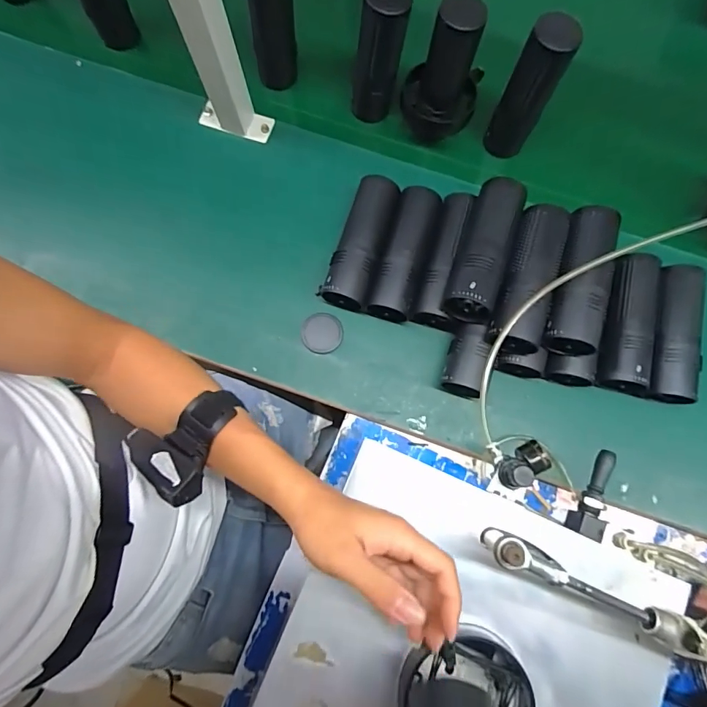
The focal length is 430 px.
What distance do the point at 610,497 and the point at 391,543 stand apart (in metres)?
0.362

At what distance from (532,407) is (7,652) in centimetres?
54.0

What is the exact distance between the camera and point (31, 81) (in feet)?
2.164

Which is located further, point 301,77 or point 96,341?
point 301,77

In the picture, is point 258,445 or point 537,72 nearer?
point 258,445

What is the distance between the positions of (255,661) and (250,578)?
0.084 metres

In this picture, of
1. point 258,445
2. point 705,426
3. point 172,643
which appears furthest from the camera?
point 705,426

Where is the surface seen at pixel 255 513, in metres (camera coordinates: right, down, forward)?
(-0.116, 0.190, 0.516)

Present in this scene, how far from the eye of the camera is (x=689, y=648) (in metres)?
0.287

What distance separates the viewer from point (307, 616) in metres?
0.352

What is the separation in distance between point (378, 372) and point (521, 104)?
0.382 m

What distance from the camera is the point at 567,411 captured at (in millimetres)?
545

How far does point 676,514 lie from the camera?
511mm

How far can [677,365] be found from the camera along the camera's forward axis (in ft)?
1.623

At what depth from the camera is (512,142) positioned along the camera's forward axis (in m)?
0.597

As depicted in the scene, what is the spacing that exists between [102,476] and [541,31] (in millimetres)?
616

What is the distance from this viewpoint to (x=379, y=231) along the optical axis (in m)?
0.532

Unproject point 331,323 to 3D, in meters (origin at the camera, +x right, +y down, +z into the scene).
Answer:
(-0.027, -0.039, 0.552)

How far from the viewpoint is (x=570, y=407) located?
0.545 m

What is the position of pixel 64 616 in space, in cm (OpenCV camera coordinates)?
(-20.8, 19.0, 31.4)

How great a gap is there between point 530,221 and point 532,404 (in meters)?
0.225

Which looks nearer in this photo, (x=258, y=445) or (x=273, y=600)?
(x=258, y=445)

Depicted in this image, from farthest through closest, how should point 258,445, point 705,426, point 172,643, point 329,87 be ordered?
1. point 329,87
2. point 705,426
3. point 172,643
4. point 258,445
